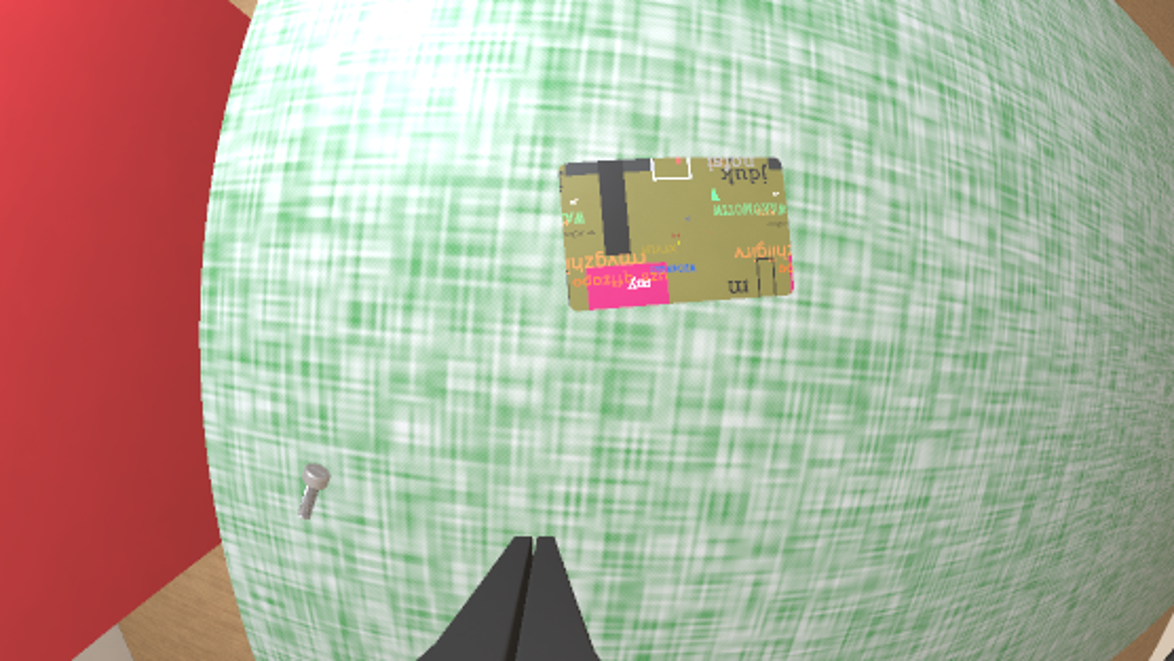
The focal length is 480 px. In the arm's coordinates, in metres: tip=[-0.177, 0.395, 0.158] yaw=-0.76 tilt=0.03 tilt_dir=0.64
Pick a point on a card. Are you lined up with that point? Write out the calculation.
Card: pixel (674, 231)
Going straight down, the gripper lands at: (551, 450)
Gap right in the picture ≈ 0.046 m
Gap up in the picture ≈ 0.081 m
Picture right, in the arm's axes = (cos(yaw), sin(yaw)) = (cos(-0.76), sin(-0.76)) = (0.725, -0.689)
Picture up, in the arm's axes = (-sin(yaw), cos(yaw)) = (0.689, 0.725)
Move = gap right × picture right + gap up × picture up = 0.046 × (0.725, -0.689) + 0.081 × (0.689, 0.725) = (0.089, 0.027) m
Goal = tip + move = (-0.177, 0.395) + (0.089, 0.027) = (-0.088, 0.422) m
Distance to move = √(0.089² + 0.027²) = 0.093 m
Lined up (within 0.02 m)? 0.093 ≥ 0.02, so no
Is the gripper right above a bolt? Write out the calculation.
Bolt: pixel (315, 482)
Going straight down, the gripper lands at: (551, 450)
Gap right in the picture ≈ -0.094 m
Gap up in the picture ≈ -0.014 m
Picture right, in the arm's axes = (cos(yaw), sin(yaw)) = (cos(-0.76), sin(-0.76)) = (0.725, -0.689)
Picture up, in the arm's axes = (-sin(yaw), cos(yaw)) = (0.689, 0.725)
Move = gap right × picture right + gap up × picture up = -0.094 × (0.725, -0.689) + (-0.014) × (0.689, 0.725) = (-0.078, 0.055) m
Goal = tip + move = (-0.177, 0.395) + (-0.078, 0.055) = (-0.255, 0.450) m
Distance to move = √((-0.078)² + 0.055²) = 0.095 m
Lined up (within 0.02 m)? 0.095 ≥ 0.02, so no
